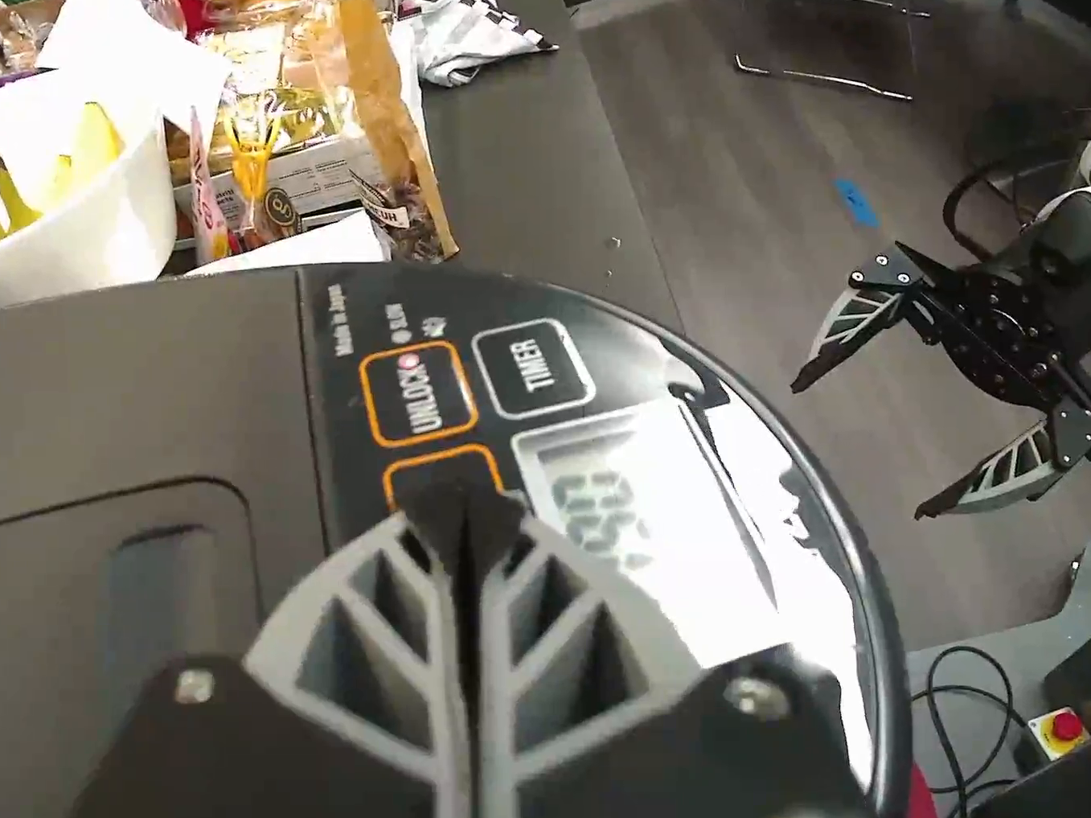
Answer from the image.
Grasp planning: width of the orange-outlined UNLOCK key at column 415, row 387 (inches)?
0.7 in
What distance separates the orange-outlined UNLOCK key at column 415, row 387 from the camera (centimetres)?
14.1 cm
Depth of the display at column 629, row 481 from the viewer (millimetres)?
123 mm
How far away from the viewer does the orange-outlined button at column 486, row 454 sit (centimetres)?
12.9 cm
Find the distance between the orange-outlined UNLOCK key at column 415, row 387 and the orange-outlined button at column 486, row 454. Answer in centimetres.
2.0 cm
